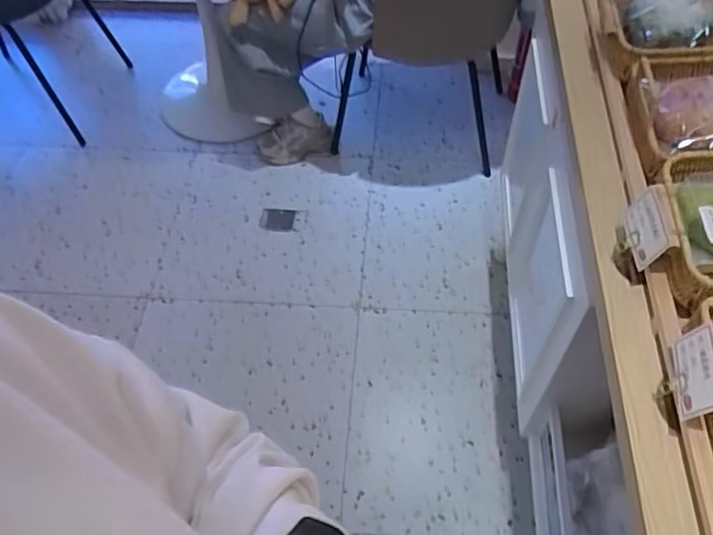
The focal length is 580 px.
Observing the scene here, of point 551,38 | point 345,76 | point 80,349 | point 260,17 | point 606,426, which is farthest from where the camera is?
point 345,76

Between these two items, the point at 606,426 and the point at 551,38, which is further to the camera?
the point at 551,38

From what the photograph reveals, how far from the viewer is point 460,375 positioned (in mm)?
1496

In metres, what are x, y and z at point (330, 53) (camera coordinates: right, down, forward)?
(-0.071, -0.599, 1.701)

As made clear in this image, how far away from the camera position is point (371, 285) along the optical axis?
1.723 m

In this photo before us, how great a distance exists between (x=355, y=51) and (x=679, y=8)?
3.091ft

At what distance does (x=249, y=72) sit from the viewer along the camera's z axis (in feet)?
5.915

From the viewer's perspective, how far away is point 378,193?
6.222 ft

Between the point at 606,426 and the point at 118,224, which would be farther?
the point at 118,224

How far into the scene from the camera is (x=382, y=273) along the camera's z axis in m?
1.724

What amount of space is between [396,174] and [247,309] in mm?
697

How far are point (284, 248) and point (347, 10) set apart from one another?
2.248 feet

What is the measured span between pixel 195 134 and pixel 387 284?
0.918 meters

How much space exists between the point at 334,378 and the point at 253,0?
1.030m

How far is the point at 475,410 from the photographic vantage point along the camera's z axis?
142.8cm

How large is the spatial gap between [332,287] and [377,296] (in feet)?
0.438

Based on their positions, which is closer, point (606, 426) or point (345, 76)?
point (606, 426)

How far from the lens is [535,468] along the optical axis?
3.441 feet

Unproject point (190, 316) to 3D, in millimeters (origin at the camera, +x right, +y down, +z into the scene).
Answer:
(-474, 144, 1687)

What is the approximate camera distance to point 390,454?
1431 mm

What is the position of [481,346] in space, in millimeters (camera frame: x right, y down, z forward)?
(337, 216, 1547)

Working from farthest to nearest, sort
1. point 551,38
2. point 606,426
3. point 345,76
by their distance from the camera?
point 345,76
point 551,38
point 606,426

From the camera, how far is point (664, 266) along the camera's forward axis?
25.88 inches
